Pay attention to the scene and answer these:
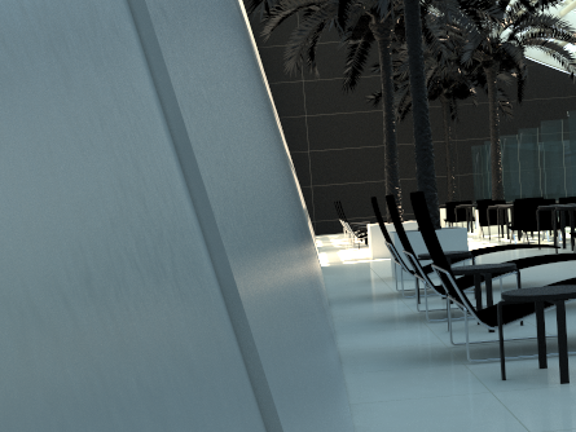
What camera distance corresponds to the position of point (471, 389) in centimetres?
632

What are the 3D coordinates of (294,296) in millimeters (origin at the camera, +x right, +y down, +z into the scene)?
(19, 230, 3197)

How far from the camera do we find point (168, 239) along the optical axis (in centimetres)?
108

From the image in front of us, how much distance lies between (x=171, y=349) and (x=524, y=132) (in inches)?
1148

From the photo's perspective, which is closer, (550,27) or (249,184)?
(249,184)

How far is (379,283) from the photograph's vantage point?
15.0 metres

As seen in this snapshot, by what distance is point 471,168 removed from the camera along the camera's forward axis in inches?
1588

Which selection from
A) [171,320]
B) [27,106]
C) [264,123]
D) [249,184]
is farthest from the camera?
[264,123]

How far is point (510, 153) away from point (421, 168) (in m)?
17.0

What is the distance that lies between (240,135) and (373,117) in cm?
3771

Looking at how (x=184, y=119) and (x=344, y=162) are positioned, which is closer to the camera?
(x=184, y=119)

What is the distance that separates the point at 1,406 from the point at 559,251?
19206 millimetres

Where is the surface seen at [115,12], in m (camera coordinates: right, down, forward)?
(-0.18, -0.21, 1.25)

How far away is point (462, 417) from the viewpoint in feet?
18.3

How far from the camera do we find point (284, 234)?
4050mm

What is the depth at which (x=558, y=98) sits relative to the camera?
40246mm

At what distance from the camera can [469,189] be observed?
40.3 meters

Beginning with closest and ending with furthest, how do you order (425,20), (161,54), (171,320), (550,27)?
1. (171,320)
2. (161,54)
3. (425,20)
4. (550,27)

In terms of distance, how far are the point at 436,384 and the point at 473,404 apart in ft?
2.37

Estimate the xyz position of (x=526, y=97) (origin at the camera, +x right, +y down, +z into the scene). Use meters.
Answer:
(8.48, -4.19, 40.28)

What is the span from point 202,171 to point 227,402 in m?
0.42

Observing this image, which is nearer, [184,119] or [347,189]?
[184,119]

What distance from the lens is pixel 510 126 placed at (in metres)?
40.3
